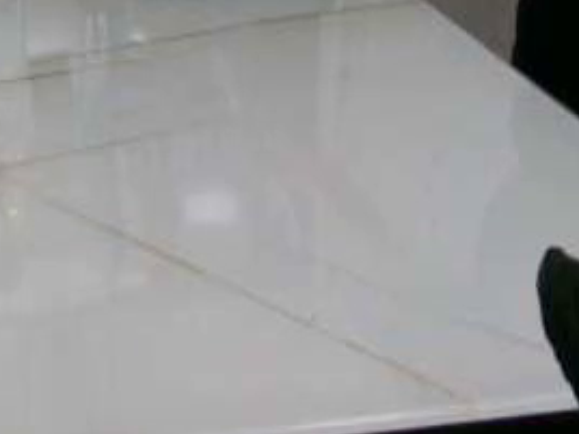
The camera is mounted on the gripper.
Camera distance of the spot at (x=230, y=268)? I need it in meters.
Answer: about 0.305 m
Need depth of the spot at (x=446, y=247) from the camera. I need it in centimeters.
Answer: about 32.4 cm
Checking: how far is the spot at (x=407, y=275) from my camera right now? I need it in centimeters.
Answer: about 30.5 cm
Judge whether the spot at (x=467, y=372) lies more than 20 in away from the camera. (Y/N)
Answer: N
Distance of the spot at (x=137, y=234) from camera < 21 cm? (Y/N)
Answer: N
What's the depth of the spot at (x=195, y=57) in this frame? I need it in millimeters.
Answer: about 518 mm
